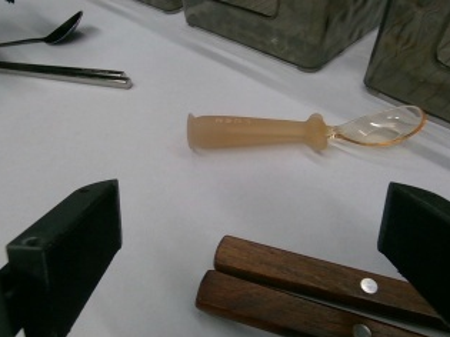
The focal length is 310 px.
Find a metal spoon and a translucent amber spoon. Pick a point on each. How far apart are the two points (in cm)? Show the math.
Metal spoon: at (67, 26), depth ≈ 30.3 cm
Translucent amber spoon: at (382, 129), depth ≈ 17.7 cm
Difference in the image plane ≈ 26.9 cm
Depth difference = 30.3 − 17.7 = 12.6 cm
Straight-line distance = √(difference in the image plane² + depth difference²) = √(26.9² + 12.6²) = 29.7 cm
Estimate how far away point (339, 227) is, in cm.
14.4
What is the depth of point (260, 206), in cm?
15.6
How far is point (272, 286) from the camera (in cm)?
12.4
